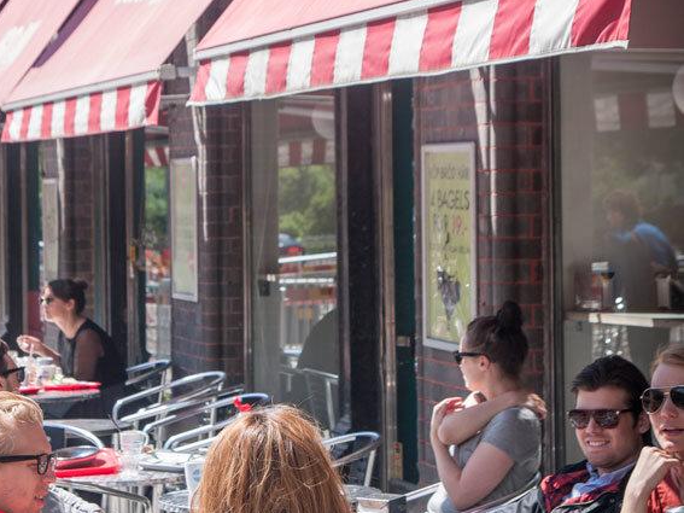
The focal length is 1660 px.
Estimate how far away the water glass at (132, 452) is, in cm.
727.7
